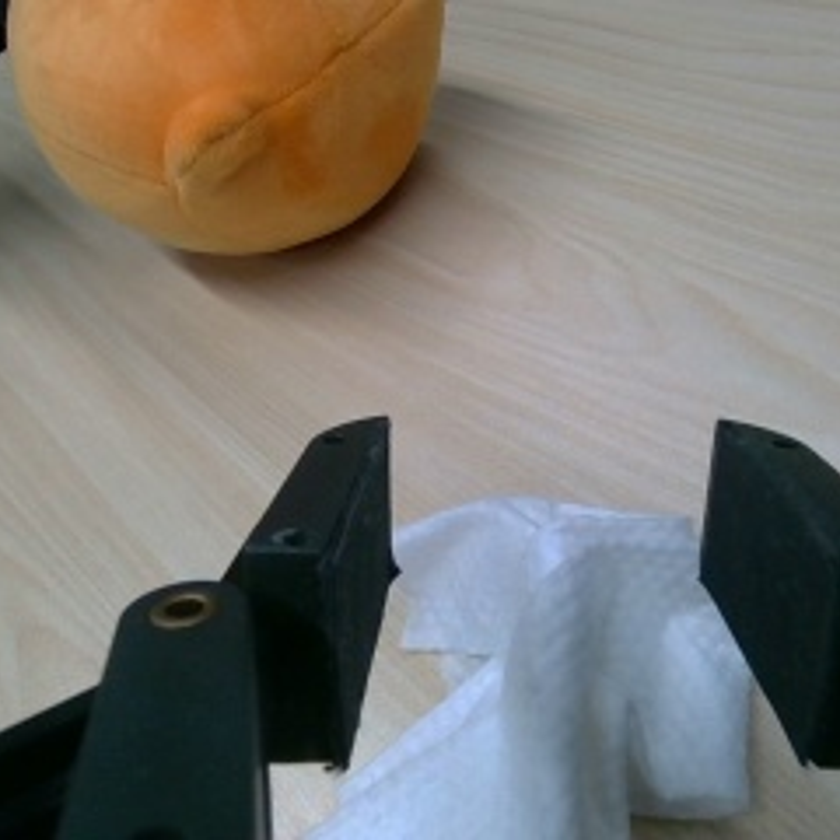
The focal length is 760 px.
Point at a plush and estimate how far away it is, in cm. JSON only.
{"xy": [225, 113], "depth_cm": 20.1}
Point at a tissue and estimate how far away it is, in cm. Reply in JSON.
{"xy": [586, 733], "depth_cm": 13.1}
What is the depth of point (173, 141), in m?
0.205
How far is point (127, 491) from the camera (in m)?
0.221
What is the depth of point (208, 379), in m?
0.242
